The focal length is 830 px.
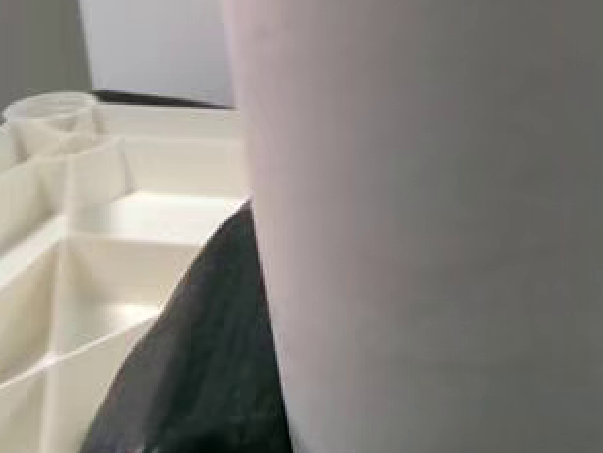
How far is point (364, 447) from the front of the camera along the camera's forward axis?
59 millimetres

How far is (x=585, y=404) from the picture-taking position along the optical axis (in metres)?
0.054

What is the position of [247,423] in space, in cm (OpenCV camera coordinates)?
(-0.4, 1.3, 6.1)

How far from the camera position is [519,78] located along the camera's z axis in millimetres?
53

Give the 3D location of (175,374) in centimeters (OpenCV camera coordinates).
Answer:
(-0.9, 1.0, 6.3)

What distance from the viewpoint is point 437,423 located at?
0.056 m

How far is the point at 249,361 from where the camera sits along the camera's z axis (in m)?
0.063

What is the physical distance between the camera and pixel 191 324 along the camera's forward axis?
6.6 cm

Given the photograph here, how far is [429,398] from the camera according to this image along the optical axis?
0.182ft

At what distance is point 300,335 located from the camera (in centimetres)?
5.9

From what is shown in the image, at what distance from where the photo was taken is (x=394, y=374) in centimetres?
5.6

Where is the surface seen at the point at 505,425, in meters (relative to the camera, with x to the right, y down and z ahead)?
(0.013, 0.013, 0.055)
